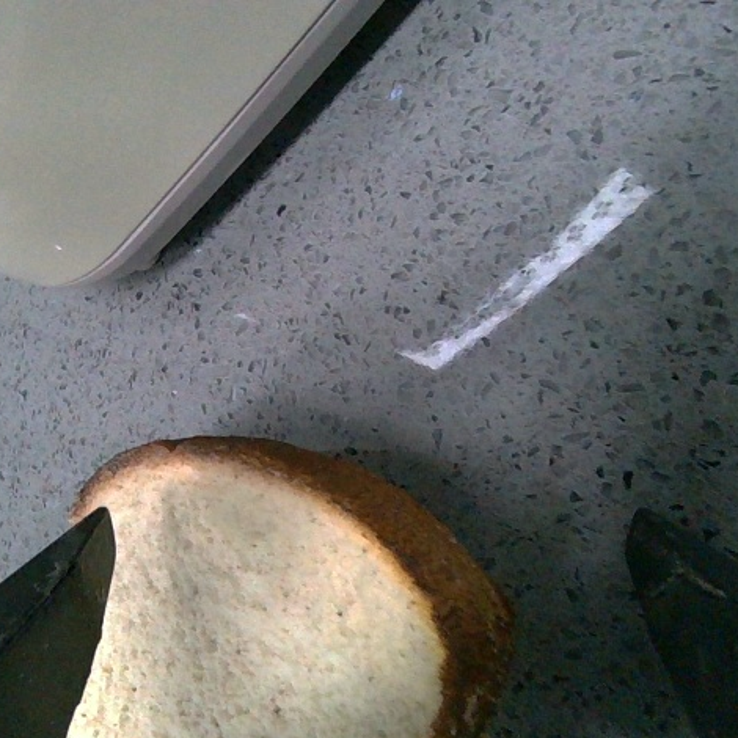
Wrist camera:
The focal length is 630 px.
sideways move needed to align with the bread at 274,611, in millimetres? 13 to the left
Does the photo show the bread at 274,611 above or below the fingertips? below
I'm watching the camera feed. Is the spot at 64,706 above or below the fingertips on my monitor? below
